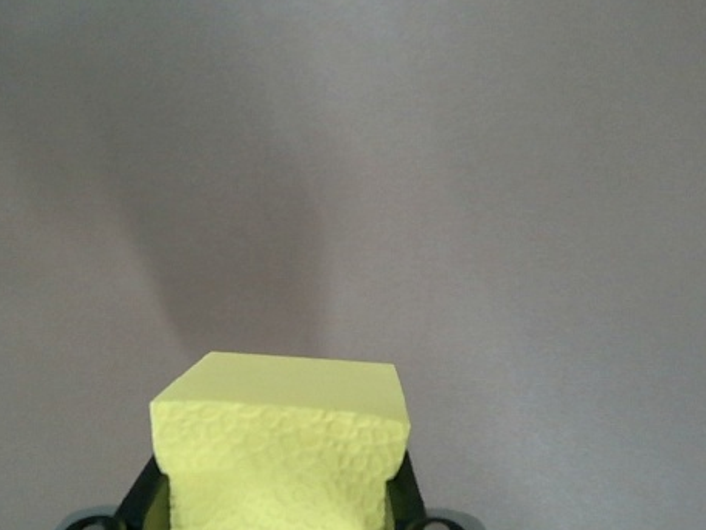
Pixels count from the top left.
Prompt: Work out how far the spot at pixel [19, 57] is from the camera's viewpoint. Tell me briefly.
Response: Looks like 10.6 inches.

Prompt: Need depth of the spot at pixel [473, 221] from the camera. Tell me briefly.
Response: Depth: 10.7 inches.

Prompt: what is distance of the spot at pixel [258, 44] to the camera
Tell me briefly.
Response: I'd estimate 10.4 inches.

Prompt: What's the range from the camera to the spot at pixel [468, 414]? Tell me briefly.
Response: It's about 11.1 inches away.

Prompt: Depth to the spot at pixel [682, 303], please. Tell me briefly.
Response: 10.7 inches from the camera.

Prompt: How far does the camera sit from the spot at pixel [339, 78]? Tell me briefly.
Response: Close to 10.5 inches.

Prompt: What distance separates the spot at pixel [127, 163] from the camera? Tell me briefly.
Response: Looks like 10.7 inches.

Prompt: need distance the spot at pixel [339, 78] to the spot at pixel [127, 163]
Tell me briefly.
Response: 4.1 inches or so.

